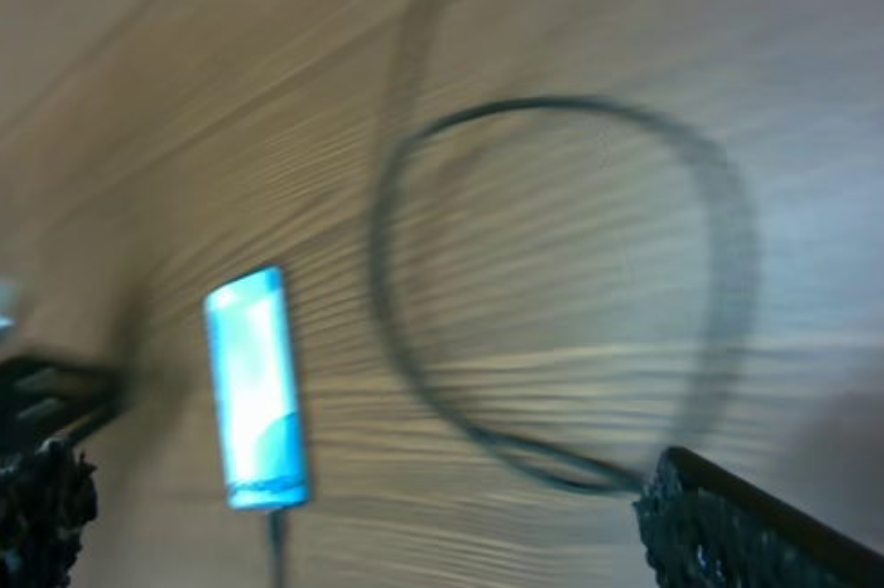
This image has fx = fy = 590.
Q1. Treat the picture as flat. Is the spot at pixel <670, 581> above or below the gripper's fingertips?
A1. The spot at pixel <670, 581> appears below the gripper's fingertips in the picture.

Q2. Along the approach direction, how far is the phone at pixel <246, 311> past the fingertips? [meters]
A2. Still 0.290 m.

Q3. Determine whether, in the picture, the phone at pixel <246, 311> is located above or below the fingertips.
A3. In the picture, the phone at pixel <246, 311> is above the fingertips.

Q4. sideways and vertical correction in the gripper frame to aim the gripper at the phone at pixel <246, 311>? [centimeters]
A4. The gripper should go 9.3 cm left and 13.3 cm down.

